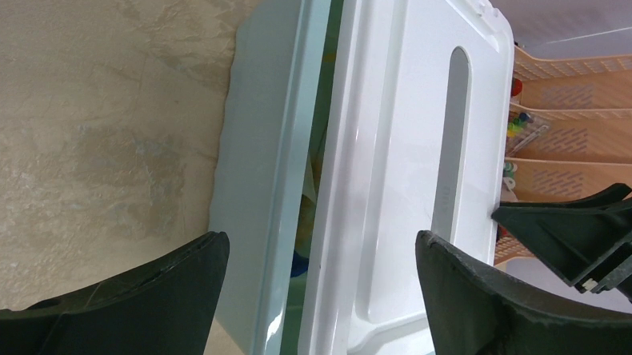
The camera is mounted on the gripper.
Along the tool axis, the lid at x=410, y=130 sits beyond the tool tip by 82 mm.
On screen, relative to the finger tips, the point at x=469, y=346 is lower.
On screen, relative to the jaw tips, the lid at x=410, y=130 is higher.
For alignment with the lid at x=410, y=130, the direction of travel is right.
